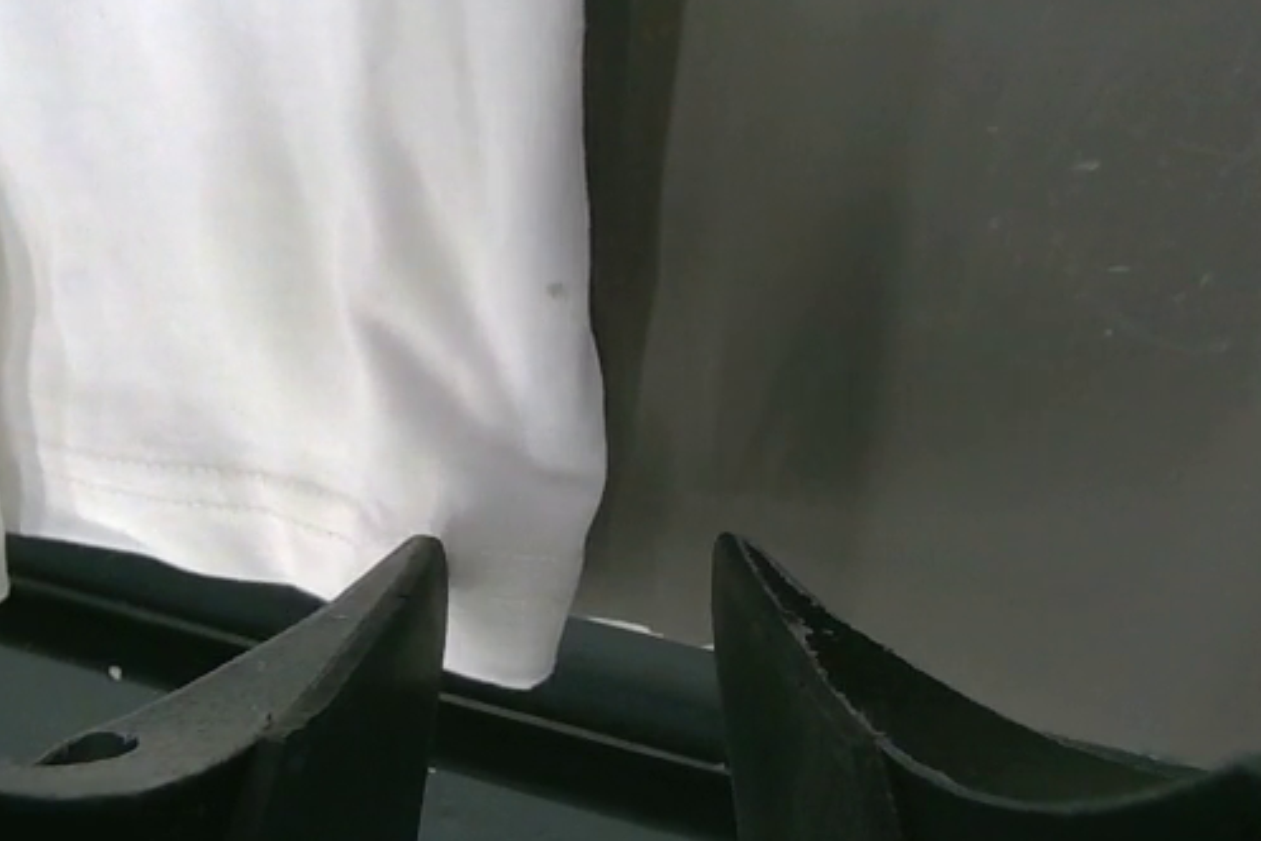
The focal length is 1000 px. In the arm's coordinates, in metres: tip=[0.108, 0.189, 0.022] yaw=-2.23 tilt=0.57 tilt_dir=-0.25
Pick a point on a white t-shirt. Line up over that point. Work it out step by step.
White t-shirt: pixel (188, 94)
Where the gripper would land: (589, 533)
Gap right in the picture ≈ -0.062 m
Gap up in the picture ≈ 0.065 m
Picture right, in the arm's axes = (cos(yaw), sin(yaw)) = (cos(-2.23), sin(-2.23)) = (-0.612, -0.790)
Picture up, in the arm's axes = (-sin(yaw), cos(yaw)) = (0.790, -0.612)
Move = gap right × picture right + gap up × picture up = -0.062 × (-0.612, -0.790) + 0.065 × (0.790, -0.612) = (0.089, 0.009) m
New position = tip + move = (0.108, 0.189) + (0.089, 0.009) = (0.197, 0.198) m
Distance to move = √(0.089² + 0.009²) = 0.089 m
Lined up already (within 0.02 m)? 0.089 ≥ 0.02, so no
